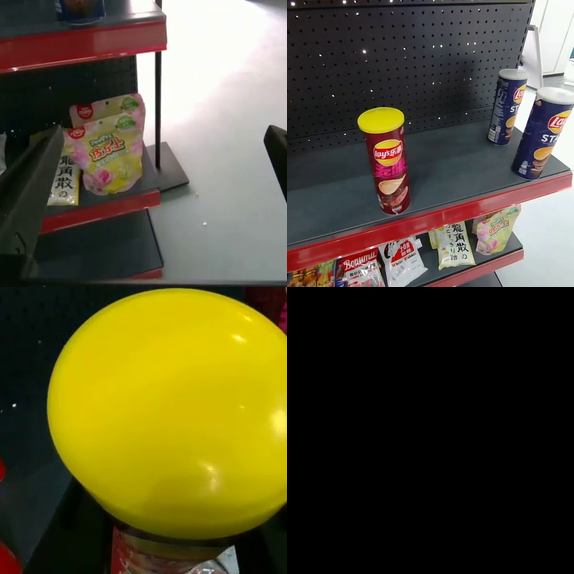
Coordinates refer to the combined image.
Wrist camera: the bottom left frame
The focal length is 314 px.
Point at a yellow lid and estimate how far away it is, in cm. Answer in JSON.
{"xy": [184, 415], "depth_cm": 6.9}
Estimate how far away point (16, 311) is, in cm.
43.2
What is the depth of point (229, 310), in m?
0.082
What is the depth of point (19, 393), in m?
0.485
